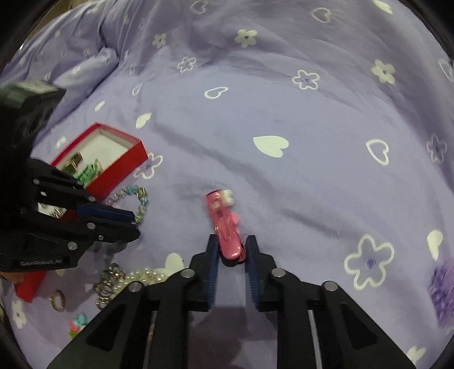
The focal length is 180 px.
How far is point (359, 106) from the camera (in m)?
0.176
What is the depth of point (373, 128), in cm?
16.4
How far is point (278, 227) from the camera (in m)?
0.124
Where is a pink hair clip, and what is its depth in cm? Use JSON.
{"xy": [224, 224], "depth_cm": 12.4}
